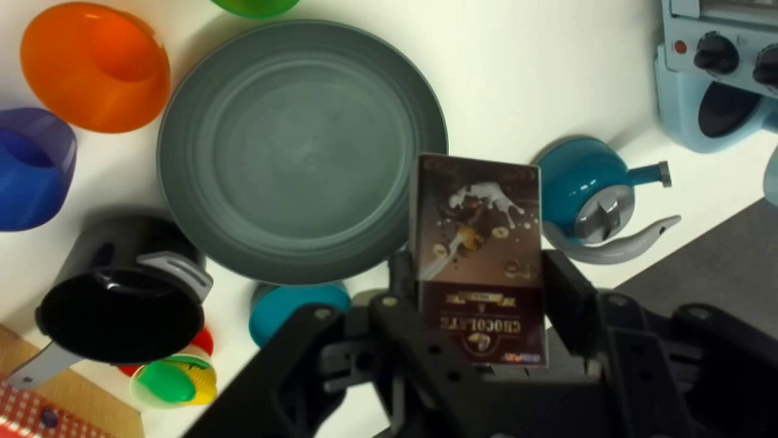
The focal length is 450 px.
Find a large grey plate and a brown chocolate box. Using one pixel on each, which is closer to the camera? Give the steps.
Large grey plate: pixel (310, 151), depth ≈ 42.2 cm
Brown chocolate box: pixel (480, 225), depth ≈ 15.2 cm
Compare the depths: 15.2 < 42.2
Closer: brown chocolate box
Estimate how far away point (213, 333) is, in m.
0.501
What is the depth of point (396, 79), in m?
0.397
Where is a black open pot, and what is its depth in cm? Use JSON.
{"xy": [118, 305], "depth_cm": 42.4}
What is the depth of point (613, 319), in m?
0.115
